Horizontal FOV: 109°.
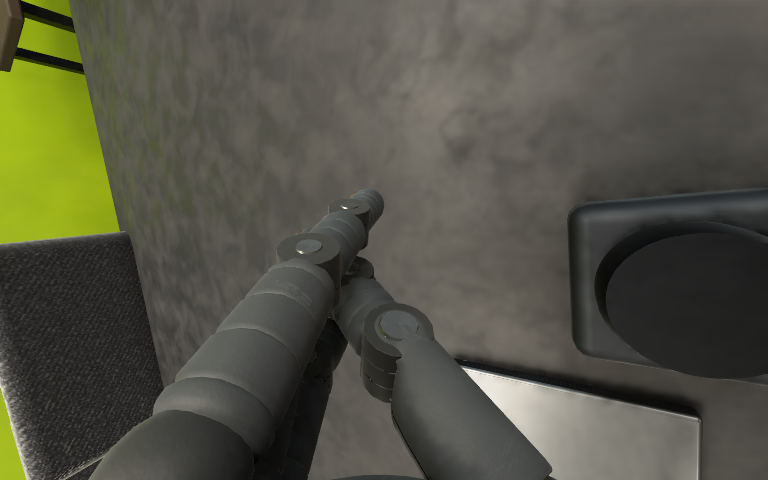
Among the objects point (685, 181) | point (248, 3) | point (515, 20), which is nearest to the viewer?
point (685, 181)

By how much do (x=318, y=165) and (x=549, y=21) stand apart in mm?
218

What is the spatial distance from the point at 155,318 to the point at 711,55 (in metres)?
0.887

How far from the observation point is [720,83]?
14.0 centimetres

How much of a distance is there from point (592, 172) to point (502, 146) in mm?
57

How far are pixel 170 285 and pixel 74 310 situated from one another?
204 millimetres

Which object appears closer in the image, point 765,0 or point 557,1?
point 765,0

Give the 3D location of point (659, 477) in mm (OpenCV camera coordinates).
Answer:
(167, 144, 169)

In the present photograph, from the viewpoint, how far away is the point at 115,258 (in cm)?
61.7

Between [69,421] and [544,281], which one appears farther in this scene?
[69,421]

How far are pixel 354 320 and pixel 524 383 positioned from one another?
7.03 inches

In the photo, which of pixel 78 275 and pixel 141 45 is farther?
pixel 78 275

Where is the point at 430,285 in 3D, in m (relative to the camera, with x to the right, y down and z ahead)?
(0.041, 0.040, 0.246)

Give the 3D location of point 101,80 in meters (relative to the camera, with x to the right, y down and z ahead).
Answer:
(-0.590, -0.333, 0.583)

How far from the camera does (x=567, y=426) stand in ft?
0.631

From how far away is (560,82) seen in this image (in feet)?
0.572

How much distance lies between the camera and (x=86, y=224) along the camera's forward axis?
1.674m

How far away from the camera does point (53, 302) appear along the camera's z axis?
54.0 cm

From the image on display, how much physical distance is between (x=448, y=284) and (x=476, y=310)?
30 millimetres

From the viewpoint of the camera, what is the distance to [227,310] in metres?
0.449

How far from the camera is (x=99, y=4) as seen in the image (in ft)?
1.733

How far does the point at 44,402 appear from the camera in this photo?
0.527 m

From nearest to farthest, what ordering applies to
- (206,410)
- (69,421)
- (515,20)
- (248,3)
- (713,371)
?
(206,410), (713,371), (515,20), (248,3), (69,421)
